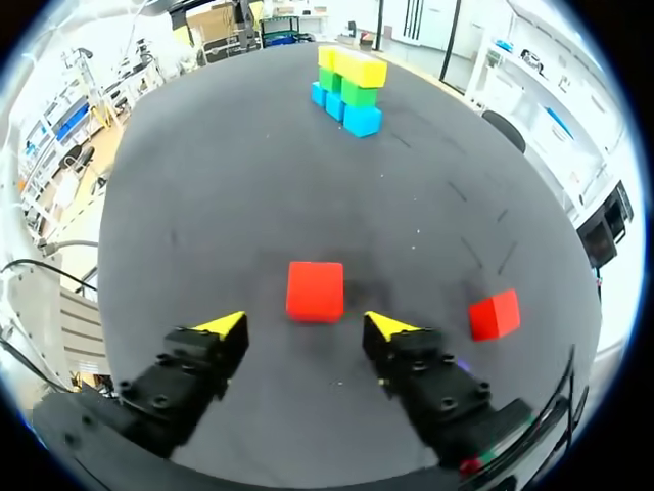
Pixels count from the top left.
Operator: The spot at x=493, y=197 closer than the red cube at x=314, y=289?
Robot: No.
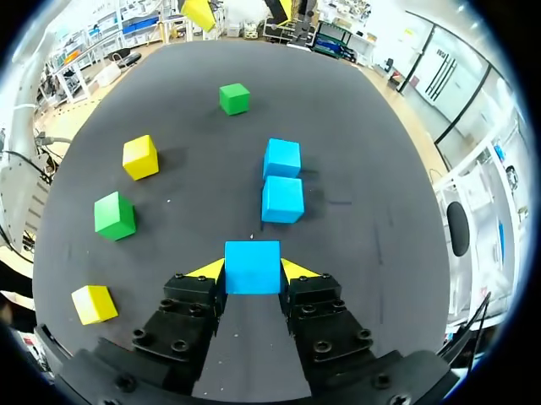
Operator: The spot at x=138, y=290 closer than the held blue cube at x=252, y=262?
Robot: No.
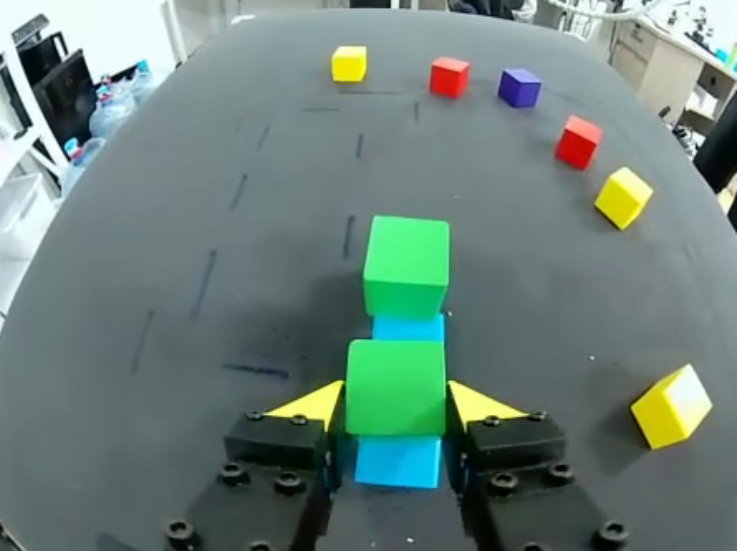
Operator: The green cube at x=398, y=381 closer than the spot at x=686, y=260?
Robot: Yes.
